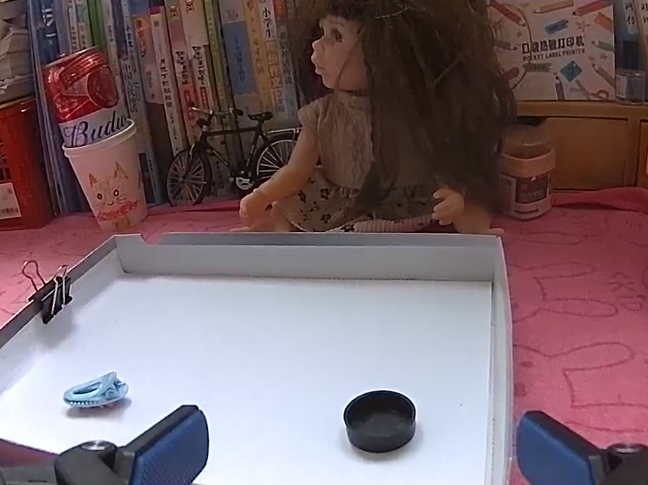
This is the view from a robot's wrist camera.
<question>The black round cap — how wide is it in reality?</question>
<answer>1.3 in</answer>
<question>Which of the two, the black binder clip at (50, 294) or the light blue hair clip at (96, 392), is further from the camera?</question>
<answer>the black binder clip</answer>
